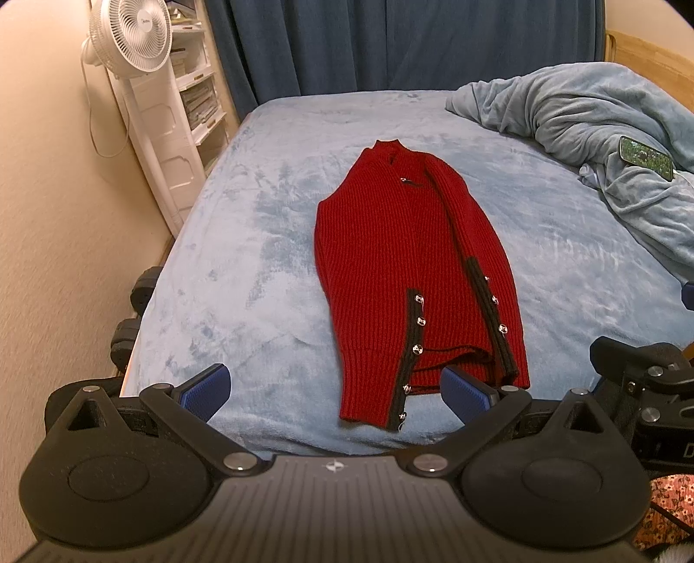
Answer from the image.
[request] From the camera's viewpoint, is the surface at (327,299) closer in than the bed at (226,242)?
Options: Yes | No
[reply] Yes
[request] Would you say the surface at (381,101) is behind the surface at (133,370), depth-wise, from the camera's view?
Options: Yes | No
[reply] Yes
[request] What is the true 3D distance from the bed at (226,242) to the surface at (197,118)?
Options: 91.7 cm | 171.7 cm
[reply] 91.7 cm
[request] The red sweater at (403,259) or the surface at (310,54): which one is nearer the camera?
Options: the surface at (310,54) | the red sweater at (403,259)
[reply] the red sweater at (403,259)
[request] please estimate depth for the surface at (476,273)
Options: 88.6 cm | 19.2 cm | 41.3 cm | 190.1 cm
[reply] 41.3 cm
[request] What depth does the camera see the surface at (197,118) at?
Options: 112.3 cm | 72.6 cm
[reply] 112.3 cm
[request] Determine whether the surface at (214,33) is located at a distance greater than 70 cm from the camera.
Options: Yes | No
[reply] Yes
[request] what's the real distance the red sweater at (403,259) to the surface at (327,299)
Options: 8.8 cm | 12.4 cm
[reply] 12.4 cm
